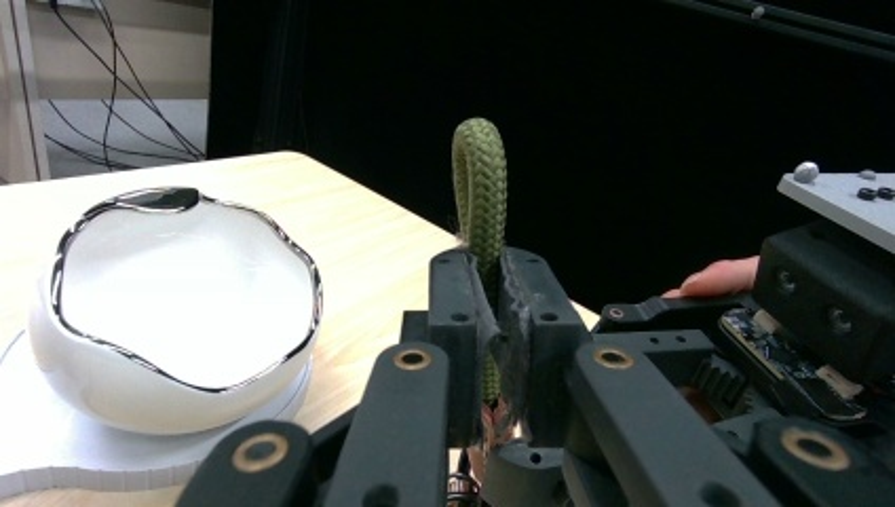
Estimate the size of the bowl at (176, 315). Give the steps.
Actual span ≈ 12.8 cm
Edges: (136, 429), (215, 199)
Apparent span = √((215 − 136)² + (429 − 199)²) = 243 px
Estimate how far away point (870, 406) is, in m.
0.132
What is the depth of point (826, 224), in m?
0.145
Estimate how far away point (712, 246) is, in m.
0.870
